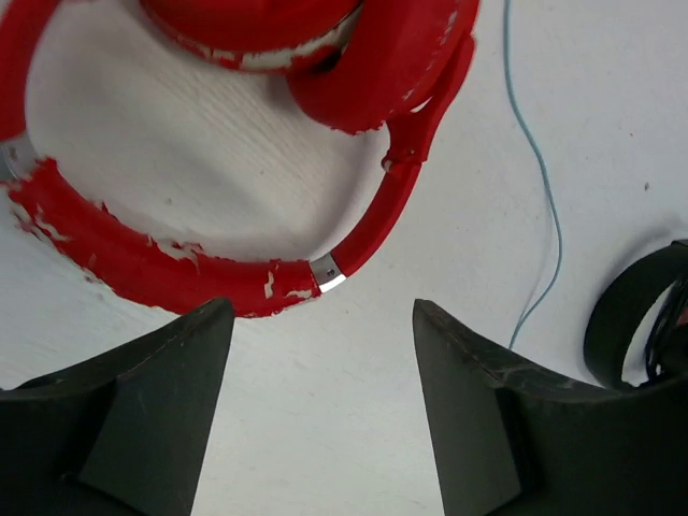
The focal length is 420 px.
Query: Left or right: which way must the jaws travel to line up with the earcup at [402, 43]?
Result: right
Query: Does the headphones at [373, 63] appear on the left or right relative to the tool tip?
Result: right
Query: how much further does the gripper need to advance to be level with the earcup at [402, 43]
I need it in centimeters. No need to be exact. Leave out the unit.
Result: 6
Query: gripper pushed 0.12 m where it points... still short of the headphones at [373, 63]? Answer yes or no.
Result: No
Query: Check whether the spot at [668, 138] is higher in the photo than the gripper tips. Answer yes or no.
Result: Yes
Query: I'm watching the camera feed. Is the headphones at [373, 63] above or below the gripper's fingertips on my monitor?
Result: Above
